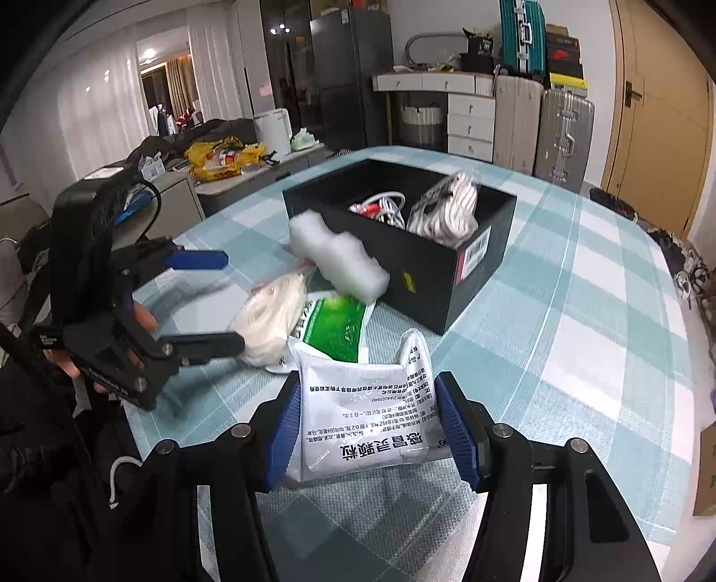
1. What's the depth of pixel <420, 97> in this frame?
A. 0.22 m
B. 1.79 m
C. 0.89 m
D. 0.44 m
B
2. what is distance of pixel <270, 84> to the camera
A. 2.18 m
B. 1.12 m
A
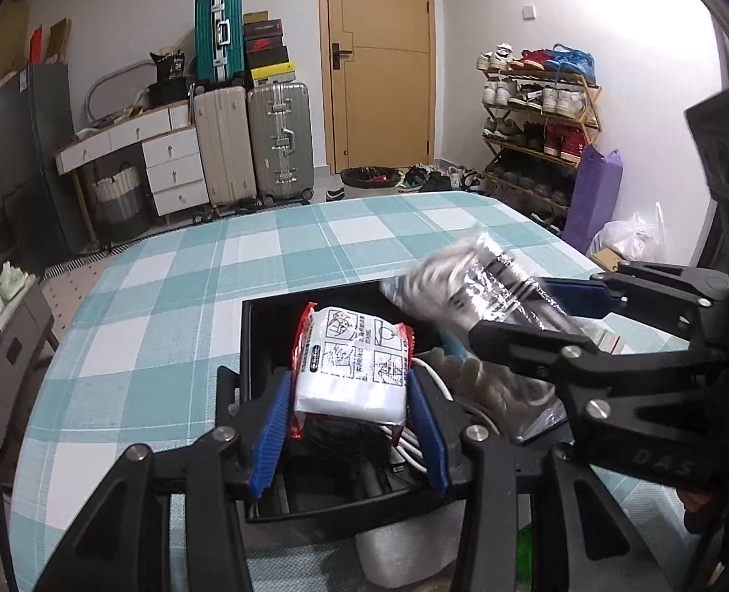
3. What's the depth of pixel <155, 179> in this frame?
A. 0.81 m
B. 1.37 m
B
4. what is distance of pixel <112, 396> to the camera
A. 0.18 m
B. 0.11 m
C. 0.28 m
A
